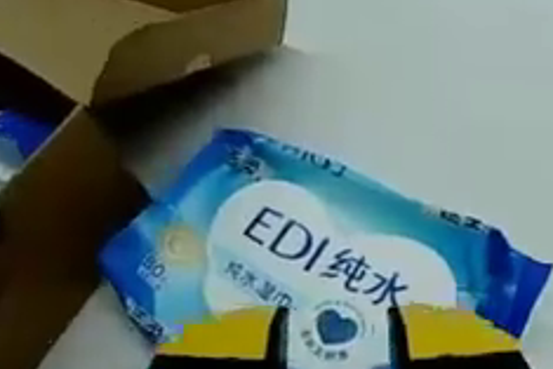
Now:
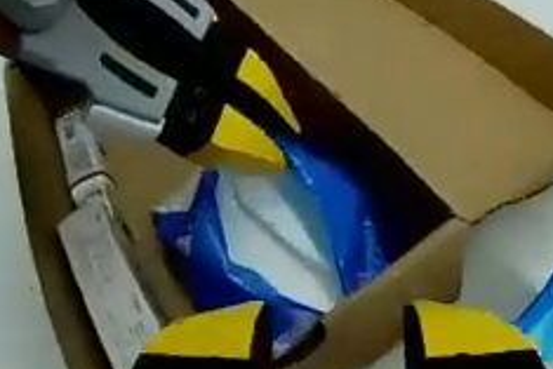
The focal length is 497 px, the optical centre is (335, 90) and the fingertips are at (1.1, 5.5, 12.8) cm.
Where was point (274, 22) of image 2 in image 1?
out of view
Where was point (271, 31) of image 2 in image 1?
out of view
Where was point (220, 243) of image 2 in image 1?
out of view
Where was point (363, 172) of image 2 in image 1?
[46, 110]
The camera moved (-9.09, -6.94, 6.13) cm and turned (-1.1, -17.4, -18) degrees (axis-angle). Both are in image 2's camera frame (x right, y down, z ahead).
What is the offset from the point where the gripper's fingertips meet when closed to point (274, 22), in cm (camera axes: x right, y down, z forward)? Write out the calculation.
Match in image 1: out of view, so can't triangulate
Estimated depth ≈ 28.0 cm
Right of the camera = (x - centre x) · depth / focal length = (274 - 335) · 28.0 / 497 = -3.4 cm
Down from the camera = (y - centre y) · depth / focal length = (22 - 90) · 28.0 / 497 = -3.8 cm
Offset = (right, down, depth) - fingertips = (-3.4, -3.8, 28.0) - (1.1, 5.5, 12.8) = (-4.5, -9.3, 15.2) cm
Between the fingers? no
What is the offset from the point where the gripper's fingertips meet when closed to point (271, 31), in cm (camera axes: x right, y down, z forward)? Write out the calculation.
Match in image 1: out of view, so can't triangulate
Estimated depth ≈ 26.5 cm
Right of the camera = (x - centre x) · depth / focal length = (271 - 335) · 26.5 / 497 = -3.4 cm
Down from the camera = (y - centre y) · depth / focal length = (31 - 90) · 26.5 / 497 = -3.1 cm
Offset = (right, down, depth) - fingertips = (-3.4, -3.1, 26.5) - (1.1, 5.5, 12.8) = (-4.5, -8.6, 13.7) cm
Between the fingers? no
